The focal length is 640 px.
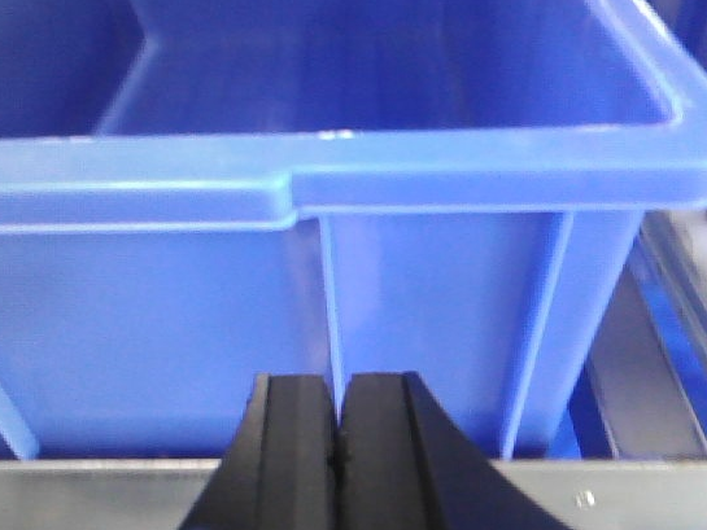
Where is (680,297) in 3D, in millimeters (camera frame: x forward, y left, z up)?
(379, -188, -18)

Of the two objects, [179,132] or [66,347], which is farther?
[179,132]

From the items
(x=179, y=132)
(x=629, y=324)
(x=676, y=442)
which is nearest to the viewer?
(x=676, y=442)

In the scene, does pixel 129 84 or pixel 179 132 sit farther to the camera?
pixel 129 84

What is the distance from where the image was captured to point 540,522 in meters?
0.07

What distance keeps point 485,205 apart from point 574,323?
7.4 cm

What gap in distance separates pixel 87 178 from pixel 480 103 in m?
0.33

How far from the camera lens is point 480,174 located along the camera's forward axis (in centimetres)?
16.2

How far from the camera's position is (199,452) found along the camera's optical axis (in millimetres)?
273

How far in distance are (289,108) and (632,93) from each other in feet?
1.14

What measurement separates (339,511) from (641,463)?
22.0cm

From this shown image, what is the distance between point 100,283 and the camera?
0.20 metres

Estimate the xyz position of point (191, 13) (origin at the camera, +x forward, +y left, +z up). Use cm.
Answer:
(59.0, 15.1, 23.6)

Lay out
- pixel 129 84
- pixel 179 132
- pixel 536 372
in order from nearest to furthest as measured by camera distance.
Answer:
pixel 536 372 → pixel 179 132 → pixel 129 84

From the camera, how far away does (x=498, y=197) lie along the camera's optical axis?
0.546ft

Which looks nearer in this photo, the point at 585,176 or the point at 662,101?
the point at 585,176

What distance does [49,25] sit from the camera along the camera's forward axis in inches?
18.67

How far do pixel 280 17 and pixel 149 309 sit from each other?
452 mm

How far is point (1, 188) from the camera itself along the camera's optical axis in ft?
0.53

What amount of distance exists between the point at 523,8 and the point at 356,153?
206 millimetres

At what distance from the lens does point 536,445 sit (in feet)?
0.90

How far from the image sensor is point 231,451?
91mm

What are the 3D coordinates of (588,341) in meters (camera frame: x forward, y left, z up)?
(0.230, -0.082, -0.027)
